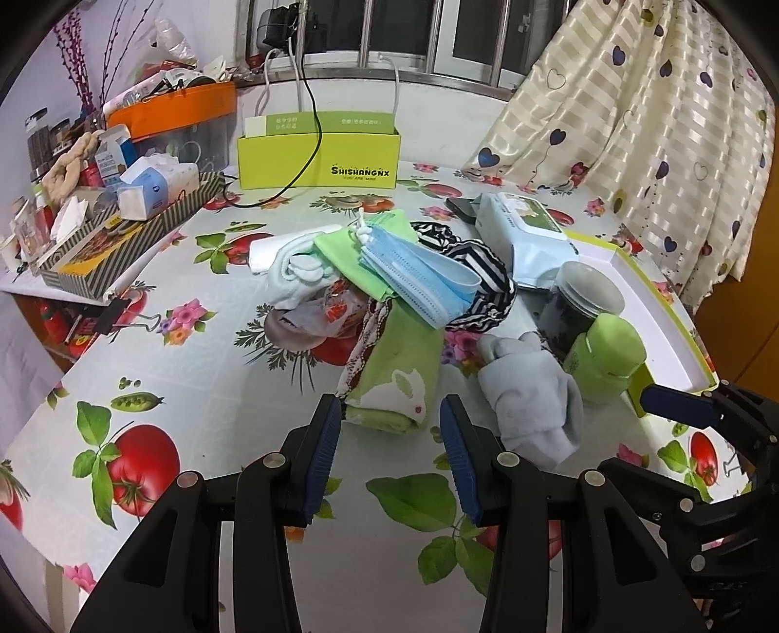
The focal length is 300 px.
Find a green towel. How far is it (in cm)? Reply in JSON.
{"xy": [393, 396], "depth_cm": 15.3}
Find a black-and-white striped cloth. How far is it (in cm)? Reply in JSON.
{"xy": [496, 295], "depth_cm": 21.4}
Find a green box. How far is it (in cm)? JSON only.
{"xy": [350, 159], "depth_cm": 42.4}
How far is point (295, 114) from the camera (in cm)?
36.1
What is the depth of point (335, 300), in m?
0.21
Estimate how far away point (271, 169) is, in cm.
41.9
